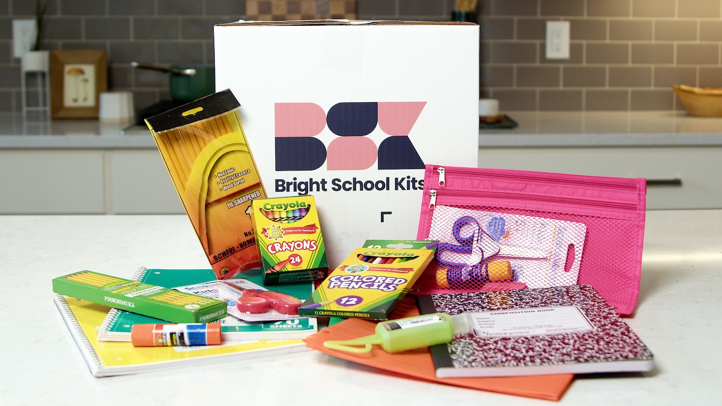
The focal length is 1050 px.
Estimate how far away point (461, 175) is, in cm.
122.4
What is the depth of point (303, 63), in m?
1.251
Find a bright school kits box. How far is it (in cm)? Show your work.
Location: (354, 114)
Opposite edges: (216, 78), (478, 146)
Apparent size = √((478 - 216)² + (146 - 78)²) = 271 px
True size ≈ 32.5 cm
Distance from the camera = focal length · true size / apparent size = 1050 · 32.5 / 271 = 125.9 cm
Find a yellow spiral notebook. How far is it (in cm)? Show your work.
Location: (152, 355)
Opposite edges: (71, 336), (305, 349)
Apparent size = √((305 - 71)² + (349 - 336)²) = 234 px
True size ≈ 21.8 cm
Distance from the camera = focal length · true size / apparent size = 1050 · 21.8 / 234 = 97.8 cm
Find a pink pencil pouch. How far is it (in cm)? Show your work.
Location: (532, 232)
Opposite edges: (419, 223), (643, 238)
Apparent size = √((643 - 419)² + (238 - 223)²) = 225 px
True size ≈ 24.8 cm
Distance from the camera = focal length · true size / apparent size = 1050 · 24.8 / 225 = 115.7 cm
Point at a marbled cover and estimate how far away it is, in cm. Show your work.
Location: (542, 347)
Opposite edges: (421, 311), (651, 352)
Apparent size = √((651 - 421)² + (352 - 311)²) = 234 px
True size ≈ 21.1 cm
Distance from the camera = focal length · true size / apparent size = 1050 · 21.1 / 234 = 94.7 cm
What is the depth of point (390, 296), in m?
1.045
